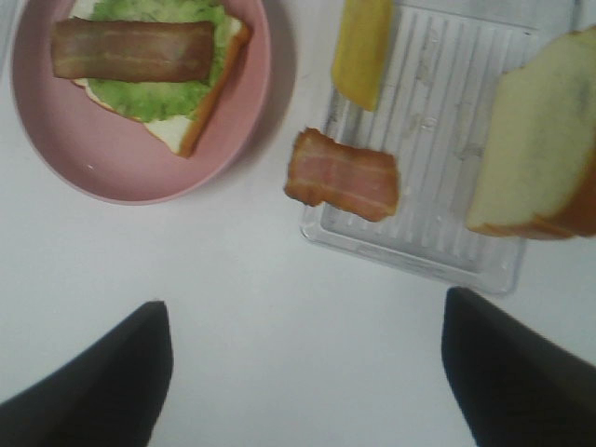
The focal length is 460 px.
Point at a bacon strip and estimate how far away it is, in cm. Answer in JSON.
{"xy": [348, 177], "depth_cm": 32.1}
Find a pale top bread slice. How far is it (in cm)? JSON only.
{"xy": [535, 191], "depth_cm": 22.3}
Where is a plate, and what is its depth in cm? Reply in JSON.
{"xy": [102, 153], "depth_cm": 37.1}
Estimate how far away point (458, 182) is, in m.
0.327
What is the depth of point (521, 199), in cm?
23.5
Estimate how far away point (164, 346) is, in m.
0.114
